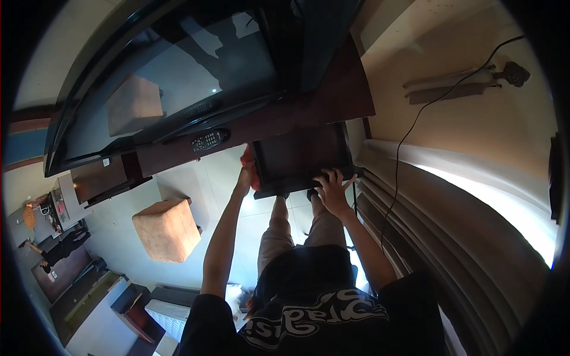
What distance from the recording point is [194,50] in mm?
410

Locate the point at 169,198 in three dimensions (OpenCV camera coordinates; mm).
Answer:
(-1120, 194, 1514)

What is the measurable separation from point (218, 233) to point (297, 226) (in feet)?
3.380

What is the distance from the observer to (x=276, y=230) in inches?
30.33

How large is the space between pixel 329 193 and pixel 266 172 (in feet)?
0.914

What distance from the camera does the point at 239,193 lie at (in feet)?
1.780

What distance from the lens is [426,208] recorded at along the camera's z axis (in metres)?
0.417

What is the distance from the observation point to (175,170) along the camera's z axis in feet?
4.496

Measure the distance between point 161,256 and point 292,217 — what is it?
112.2cm

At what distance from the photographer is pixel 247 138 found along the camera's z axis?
0.579 meters

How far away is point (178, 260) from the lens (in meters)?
1.068

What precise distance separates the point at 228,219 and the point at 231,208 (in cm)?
3.7

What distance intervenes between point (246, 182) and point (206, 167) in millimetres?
932

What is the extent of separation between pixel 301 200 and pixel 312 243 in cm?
66.1

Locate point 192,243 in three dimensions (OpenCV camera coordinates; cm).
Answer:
(-73.9, 51.7, 126.0)

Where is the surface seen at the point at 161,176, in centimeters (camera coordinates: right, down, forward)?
(-115.7, -2.1, 142.9)

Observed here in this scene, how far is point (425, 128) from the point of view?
1.768 feet

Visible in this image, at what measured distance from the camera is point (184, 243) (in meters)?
1.161
